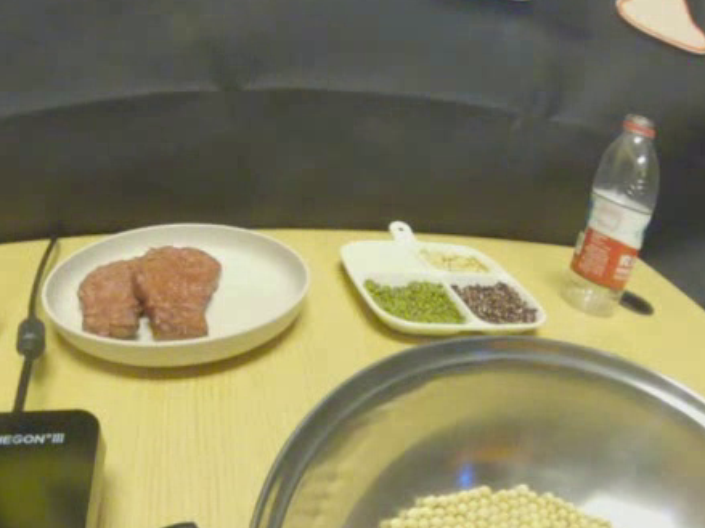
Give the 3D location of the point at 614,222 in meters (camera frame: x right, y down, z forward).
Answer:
(0.256, -0.062, 0.457)

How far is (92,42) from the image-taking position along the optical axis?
0.429 meters

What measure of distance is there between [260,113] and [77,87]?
7.33 inches

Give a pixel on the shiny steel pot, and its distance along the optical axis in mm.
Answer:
(538,451), 245 mm

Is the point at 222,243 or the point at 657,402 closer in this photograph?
the point at 657,402

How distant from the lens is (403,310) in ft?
1.345

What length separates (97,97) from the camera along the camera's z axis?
45.3cm

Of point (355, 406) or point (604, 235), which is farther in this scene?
point (604, 235)

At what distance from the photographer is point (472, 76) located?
1.763ft

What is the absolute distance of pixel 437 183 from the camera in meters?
0.580

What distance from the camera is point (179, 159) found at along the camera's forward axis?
501 mm

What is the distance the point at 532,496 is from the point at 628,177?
0.369 m

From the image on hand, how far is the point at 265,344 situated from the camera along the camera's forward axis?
1.189 feet

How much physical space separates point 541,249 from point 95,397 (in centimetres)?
55.2

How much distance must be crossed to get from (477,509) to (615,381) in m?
0.107

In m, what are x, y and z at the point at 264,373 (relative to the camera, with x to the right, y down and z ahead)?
(-0.058, 0.082, 0.329)

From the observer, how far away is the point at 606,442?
244mm

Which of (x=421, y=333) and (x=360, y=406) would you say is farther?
(x=421, y=333)
